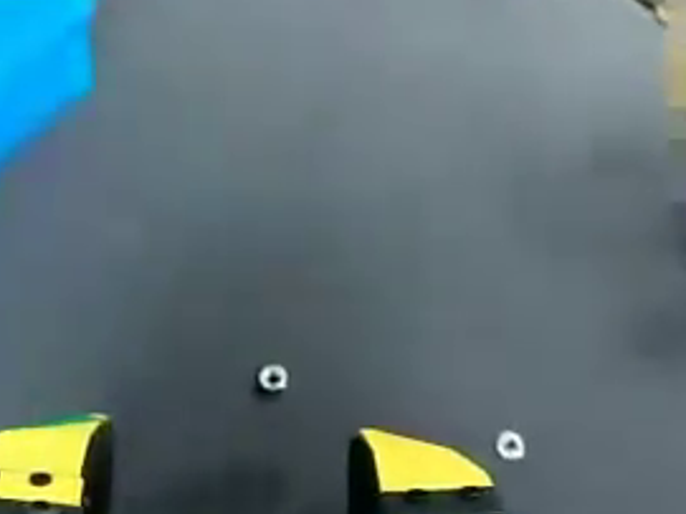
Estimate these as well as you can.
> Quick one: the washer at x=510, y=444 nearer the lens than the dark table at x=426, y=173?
Yes
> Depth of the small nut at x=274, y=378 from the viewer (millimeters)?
159 mm
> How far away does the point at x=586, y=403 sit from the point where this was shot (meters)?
0.165 m
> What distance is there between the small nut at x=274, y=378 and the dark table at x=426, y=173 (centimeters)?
11.8 cm
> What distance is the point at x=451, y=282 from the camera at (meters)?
0.193 m
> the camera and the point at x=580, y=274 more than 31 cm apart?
No
